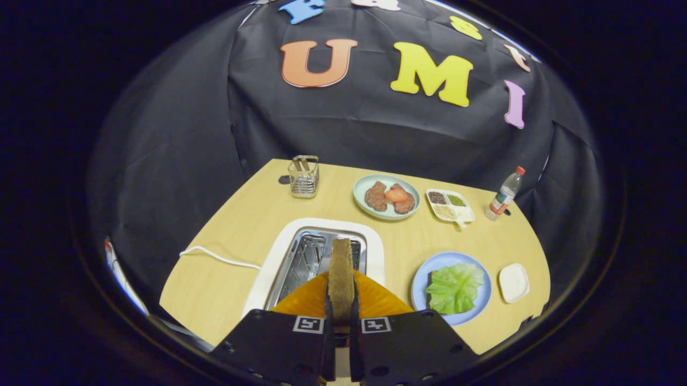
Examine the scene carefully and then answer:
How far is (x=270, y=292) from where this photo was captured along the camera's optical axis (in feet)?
0.372

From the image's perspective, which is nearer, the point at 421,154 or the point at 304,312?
the point at 304,312

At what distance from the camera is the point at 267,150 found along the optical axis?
2.405 ft

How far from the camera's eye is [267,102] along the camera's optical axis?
572 mm

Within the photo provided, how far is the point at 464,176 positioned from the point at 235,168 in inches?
44.80

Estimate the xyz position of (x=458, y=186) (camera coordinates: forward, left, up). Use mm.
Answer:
(611, -454, 50)

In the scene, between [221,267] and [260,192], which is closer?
[221,267]

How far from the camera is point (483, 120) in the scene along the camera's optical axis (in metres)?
0.517

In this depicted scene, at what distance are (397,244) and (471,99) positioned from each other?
0.751 m

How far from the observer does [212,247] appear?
11.63 inches

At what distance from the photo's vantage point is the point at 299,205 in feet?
1.518

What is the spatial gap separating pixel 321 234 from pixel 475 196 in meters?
0.656

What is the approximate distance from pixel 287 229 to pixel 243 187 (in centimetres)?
45.0

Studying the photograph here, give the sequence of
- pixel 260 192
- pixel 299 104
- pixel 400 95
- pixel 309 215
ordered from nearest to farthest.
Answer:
pixel 309 215 < pixel 260 192 < pixel 400 95 < pixel 299 104

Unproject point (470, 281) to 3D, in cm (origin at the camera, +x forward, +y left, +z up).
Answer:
(23.5, -24.4, -19.5)

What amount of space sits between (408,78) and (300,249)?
2.433ft

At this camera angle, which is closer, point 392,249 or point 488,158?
point 392,249

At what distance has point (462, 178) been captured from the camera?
2.373 feet

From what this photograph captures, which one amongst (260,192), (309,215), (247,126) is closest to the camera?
(309,215)

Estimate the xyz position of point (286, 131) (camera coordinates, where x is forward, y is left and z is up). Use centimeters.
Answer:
(66.7, 26.7, 32.7)

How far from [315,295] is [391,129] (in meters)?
0.698

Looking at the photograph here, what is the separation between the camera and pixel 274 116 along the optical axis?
0.619 metres

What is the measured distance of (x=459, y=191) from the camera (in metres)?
0.577
